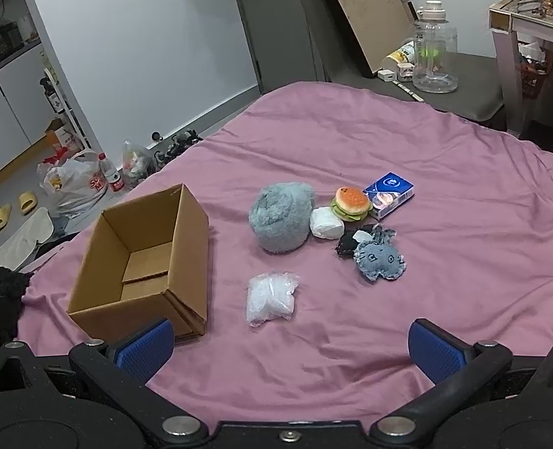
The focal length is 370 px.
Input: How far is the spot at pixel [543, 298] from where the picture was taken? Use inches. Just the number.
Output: 12.6
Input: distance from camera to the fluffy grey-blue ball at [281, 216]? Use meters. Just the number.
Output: 0.436
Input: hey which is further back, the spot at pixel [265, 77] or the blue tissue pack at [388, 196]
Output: spot at pixel [265, 77]
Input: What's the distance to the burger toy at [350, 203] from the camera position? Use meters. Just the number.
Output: 0.456
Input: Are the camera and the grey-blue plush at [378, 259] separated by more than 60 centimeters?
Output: no
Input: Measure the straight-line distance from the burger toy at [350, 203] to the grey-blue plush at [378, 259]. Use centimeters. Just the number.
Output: 9.1
